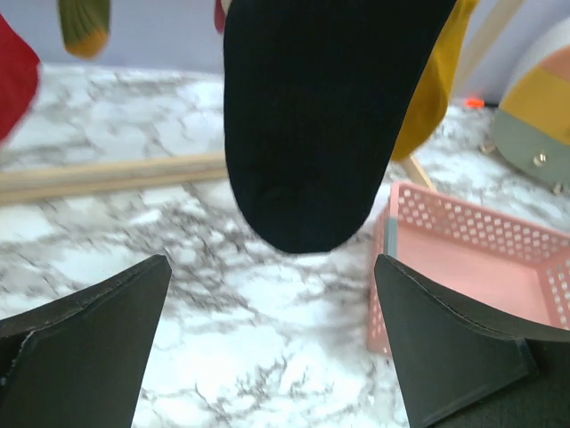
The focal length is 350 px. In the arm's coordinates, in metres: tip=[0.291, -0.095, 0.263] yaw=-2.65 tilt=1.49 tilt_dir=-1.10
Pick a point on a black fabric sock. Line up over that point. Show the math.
Black fabric sock: pixel (296, 160)
Where the gripper would land: (221, 379)
Offset right in the picture ≈ 0.008 m
Offset up in the picture ≈ 0.049 m
Picture right, in the arm's axes = (cos(yaw), sin(yaw)) = (cos(-2.65), sin(-2.65)) = (-0.882, -0.472)
Picture up, in the arm's axes = (-sin(yaw), cos(yaw)) = (0.472, -0.882)
Move = offset right * picture right + offset up * picture up = 0.008 * (-0.882, -0.472) + 0.049 * (0.472, -0.882) = (0.016, -0.047) m
Target = tip + move = (0.291, -0.095) + (0.016, -0.047) = (0.307, -0.142) m
Length of the move = sqrt(0.016^2 + (-0.047)^2) = 0.050 m
Lined up before the move (within 0.02 m)? 0.050 >= 0.02, so no
